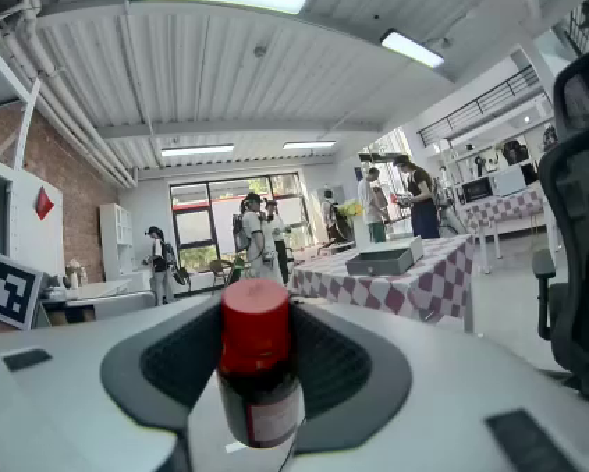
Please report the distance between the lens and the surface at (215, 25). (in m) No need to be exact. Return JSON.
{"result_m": 1.2}
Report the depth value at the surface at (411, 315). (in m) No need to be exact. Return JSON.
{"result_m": 0.7}
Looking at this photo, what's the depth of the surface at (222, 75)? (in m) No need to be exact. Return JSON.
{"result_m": 1.9}
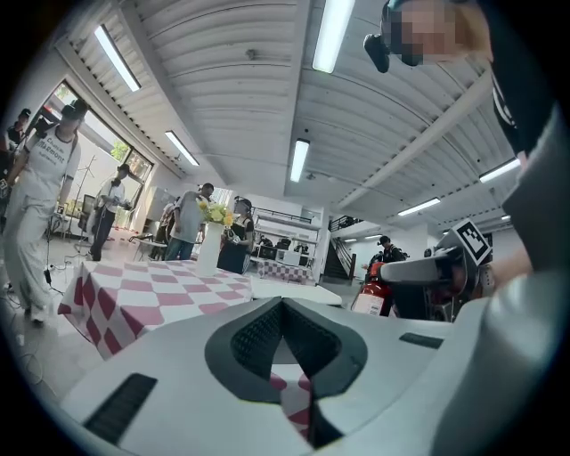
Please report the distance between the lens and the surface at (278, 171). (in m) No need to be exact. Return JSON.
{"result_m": 3.2}
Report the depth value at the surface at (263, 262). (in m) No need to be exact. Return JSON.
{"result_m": 2.2}
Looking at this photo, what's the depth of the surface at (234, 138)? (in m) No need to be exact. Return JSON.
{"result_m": 2.3}
